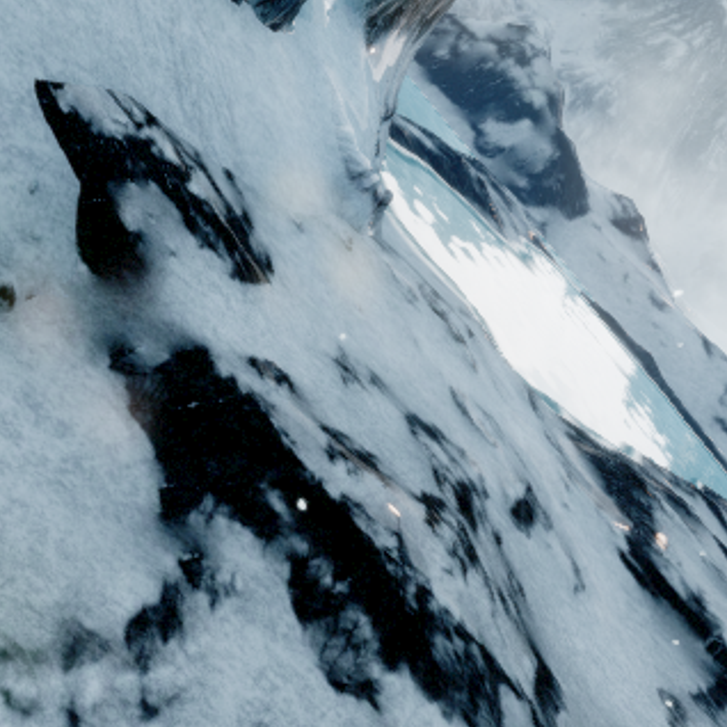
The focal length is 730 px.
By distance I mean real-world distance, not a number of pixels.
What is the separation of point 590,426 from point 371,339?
1153cm

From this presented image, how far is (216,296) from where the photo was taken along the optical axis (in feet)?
17.9

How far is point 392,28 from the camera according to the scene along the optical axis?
592 inches

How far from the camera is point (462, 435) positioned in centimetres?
853

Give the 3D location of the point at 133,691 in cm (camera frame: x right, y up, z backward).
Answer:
(-99, -139, -314)

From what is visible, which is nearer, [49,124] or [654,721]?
[49,124]

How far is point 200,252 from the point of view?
5564mm

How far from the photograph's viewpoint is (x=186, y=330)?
4893 mm

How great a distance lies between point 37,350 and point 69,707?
1.87 meters

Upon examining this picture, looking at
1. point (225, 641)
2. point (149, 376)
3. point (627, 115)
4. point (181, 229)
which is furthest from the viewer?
point (627, 115)

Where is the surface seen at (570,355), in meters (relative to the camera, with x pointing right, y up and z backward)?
(5.93, 0.37, -23.61)

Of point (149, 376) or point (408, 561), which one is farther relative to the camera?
point (408, 561)

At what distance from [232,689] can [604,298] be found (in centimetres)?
3838

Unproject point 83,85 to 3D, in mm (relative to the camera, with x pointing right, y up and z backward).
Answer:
(-2099, 2096, -5058)

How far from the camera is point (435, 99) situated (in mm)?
40477

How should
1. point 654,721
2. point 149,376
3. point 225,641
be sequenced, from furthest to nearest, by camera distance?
point 654,721
point 149,376
point 225,641

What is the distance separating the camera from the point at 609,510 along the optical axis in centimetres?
1184

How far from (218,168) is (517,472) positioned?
5084mm

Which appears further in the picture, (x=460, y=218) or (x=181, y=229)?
(x=460, y=218)

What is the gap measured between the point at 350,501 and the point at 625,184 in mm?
85245

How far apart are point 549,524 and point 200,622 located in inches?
252

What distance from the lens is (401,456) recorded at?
6.37 metres

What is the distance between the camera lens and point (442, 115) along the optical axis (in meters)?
39.9
